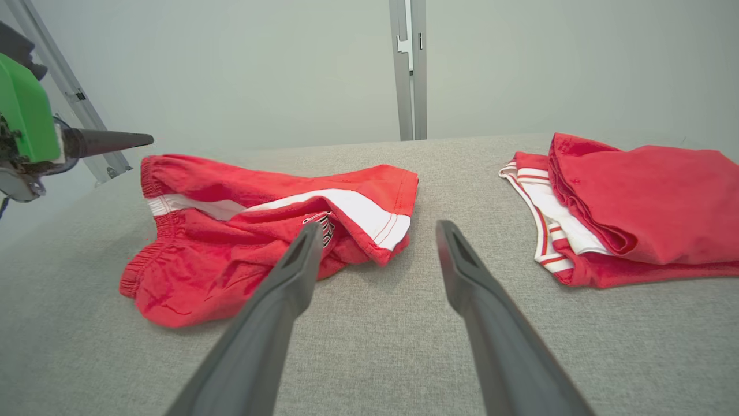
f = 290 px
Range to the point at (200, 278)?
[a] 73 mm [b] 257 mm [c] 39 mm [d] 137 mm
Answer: [b] 257 mm
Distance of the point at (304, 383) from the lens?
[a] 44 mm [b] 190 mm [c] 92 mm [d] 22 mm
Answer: [b] 190 mm
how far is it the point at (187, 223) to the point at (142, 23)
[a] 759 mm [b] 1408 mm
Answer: [a] 759 mm
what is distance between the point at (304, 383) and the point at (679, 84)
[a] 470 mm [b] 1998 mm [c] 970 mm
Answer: [c] 970 mm
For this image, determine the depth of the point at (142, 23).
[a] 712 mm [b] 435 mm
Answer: [a] 712 mm
